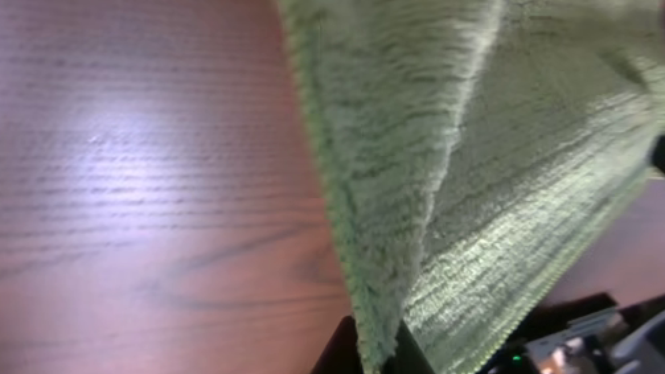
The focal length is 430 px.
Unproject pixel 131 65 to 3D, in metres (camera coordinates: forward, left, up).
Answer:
(0.177, 0.080, 0.049)

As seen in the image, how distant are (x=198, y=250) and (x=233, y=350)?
0.370 feet

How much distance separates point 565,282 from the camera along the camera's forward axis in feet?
1.545

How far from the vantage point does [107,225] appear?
0.723 ft

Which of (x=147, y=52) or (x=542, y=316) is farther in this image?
(x=542, y=316)

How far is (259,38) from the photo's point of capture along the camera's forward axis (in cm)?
18.7

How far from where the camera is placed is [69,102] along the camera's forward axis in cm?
17.8

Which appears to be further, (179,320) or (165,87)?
(179,320)

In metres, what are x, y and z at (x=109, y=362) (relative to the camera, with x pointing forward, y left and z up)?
(0.285, 0.142, -0.113)

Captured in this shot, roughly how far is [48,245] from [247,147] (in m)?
0.106

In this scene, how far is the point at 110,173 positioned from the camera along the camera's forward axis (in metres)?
0.203

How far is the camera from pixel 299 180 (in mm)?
245

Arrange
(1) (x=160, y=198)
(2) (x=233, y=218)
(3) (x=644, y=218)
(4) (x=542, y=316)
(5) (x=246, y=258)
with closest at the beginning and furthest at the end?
(1) (x=160, y=198), (2) (x=233, y=218), (5) (x=246, y=258), (3) (x=644, y=218), (4) (x=542, y=316)

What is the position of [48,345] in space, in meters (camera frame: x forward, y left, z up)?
(0.258, 0.162, -0.091)

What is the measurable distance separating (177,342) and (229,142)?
161mm

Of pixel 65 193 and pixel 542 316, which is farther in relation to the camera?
pixel 542 316

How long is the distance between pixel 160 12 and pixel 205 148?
0.065m

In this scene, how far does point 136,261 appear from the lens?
24.0 centimetres

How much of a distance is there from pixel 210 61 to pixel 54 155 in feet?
0.252

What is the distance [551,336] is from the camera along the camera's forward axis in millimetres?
482

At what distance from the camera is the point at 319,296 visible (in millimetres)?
321

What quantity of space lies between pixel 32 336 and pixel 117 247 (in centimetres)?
7.6

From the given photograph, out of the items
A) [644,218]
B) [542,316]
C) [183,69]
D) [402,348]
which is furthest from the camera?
[542,316]
